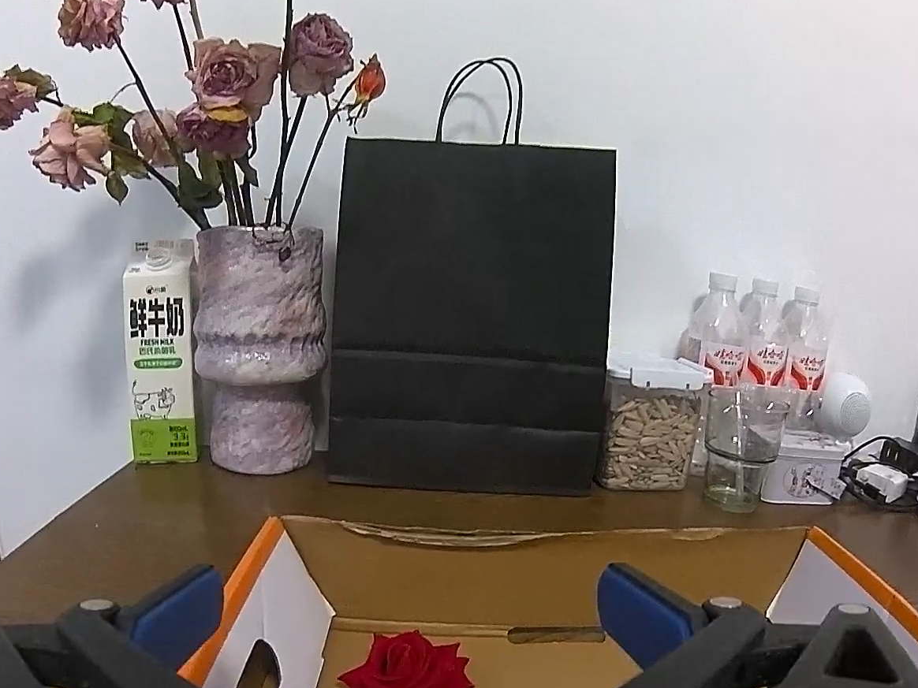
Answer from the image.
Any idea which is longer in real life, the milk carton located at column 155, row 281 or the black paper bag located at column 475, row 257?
The black paper bag.
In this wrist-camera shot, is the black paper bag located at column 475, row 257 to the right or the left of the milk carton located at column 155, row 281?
Right.
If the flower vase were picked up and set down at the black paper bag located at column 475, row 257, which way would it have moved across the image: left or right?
Right.
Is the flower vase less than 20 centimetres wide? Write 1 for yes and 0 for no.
1
